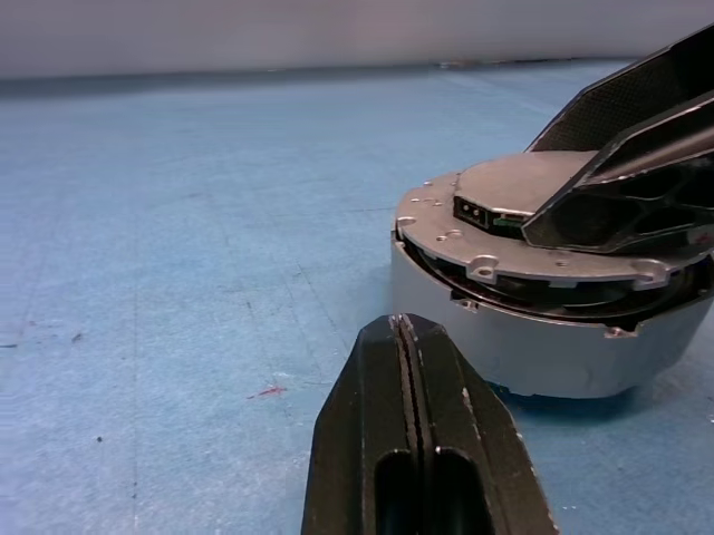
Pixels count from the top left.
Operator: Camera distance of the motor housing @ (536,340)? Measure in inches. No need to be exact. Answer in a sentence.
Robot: I'd estimate 4 inches.
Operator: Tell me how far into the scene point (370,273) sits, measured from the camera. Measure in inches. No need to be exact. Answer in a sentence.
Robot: It's about 7 inches away.
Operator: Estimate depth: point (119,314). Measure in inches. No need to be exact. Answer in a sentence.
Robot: I'd estimate 6 inches.
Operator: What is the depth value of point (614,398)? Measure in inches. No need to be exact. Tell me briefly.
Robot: 5 inches or so.
